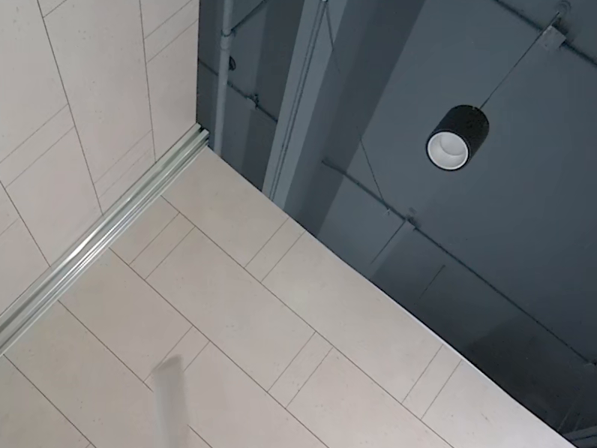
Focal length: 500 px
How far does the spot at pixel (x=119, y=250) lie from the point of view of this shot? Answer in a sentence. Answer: The spot at pixel (x=119, y=250) sits about 82.8cm away.
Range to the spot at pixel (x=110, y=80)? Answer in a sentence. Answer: That's 65.1cm.
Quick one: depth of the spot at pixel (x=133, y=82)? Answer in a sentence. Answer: Its depth is about 69.7cm.
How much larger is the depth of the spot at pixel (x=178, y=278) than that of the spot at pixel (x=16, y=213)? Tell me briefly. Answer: By about 20.7cm.
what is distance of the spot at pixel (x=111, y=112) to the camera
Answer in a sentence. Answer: It's about 68.9cm away.
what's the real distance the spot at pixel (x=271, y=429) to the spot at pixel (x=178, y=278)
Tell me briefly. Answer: Best guess: 28.0cm.
